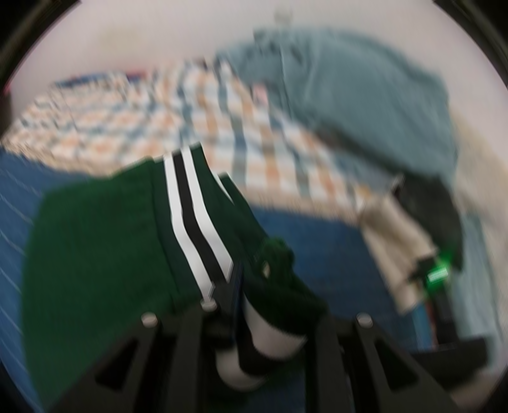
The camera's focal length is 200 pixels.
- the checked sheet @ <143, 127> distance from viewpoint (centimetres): 40.7
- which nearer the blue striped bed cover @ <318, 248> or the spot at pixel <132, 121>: blue striped bed cover @ <318, 248>
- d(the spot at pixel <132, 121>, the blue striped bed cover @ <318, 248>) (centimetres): 55.6
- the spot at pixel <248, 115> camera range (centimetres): 48.2
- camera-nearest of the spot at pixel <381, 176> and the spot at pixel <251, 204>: spot at pixel <251, 204>
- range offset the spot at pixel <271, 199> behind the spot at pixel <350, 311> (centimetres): 10.0
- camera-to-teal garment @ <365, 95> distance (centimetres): 39.1
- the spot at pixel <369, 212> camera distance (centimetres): 35.3
